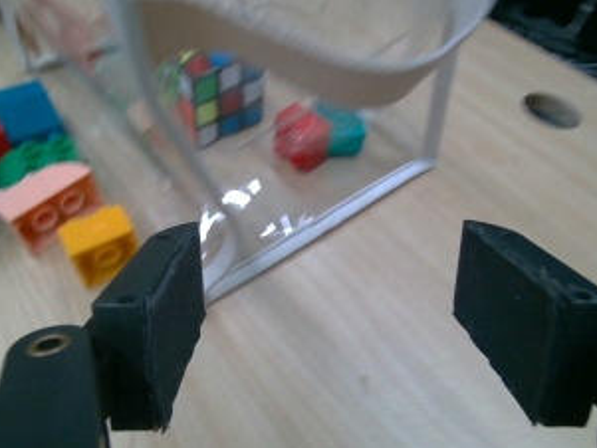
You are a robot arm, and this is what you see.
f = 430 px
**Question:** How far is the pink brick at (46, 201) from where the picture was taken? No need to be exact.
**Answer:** It's 22 cm away.

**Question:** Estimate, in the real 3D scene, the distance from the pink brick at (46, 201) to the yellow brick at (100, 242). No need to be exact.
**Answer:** It comes to 5 cm.

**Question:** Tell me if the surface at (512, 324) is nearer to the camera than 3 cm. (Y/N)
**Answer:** N.

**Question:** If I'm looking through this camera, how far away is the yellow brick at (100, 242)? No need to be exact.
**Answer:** Estimated at 20 cm.

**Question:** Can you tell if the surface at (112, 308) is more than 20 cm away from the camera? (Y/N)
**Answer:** N.

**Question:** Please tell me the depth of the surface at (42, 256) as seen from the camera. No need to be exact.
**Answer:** Somewhere near 23 cm.

